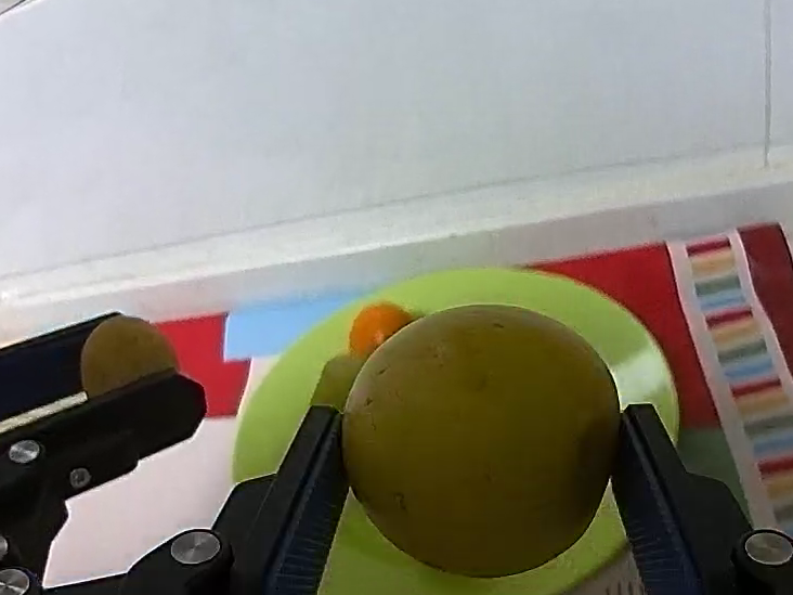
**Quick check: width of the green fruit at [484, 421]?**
That'd be about 4.6 cm.

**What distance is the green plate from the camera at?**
The green plate sits about 25.2 cm away.

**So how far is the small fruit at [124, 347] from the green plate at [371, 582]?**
Somewhere around 16.3 cm.

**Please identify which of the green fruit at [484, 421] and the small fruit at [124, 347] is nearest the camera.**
The green fruit, it seems.

